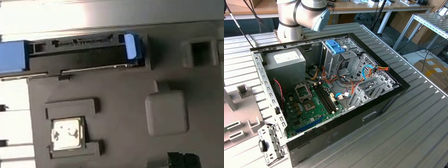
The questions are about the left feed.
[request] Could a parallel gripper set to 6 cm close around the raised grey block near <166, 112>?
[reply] yes
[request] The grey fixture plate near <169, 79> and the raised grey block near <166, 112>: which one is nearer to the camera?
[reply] the raised grey block
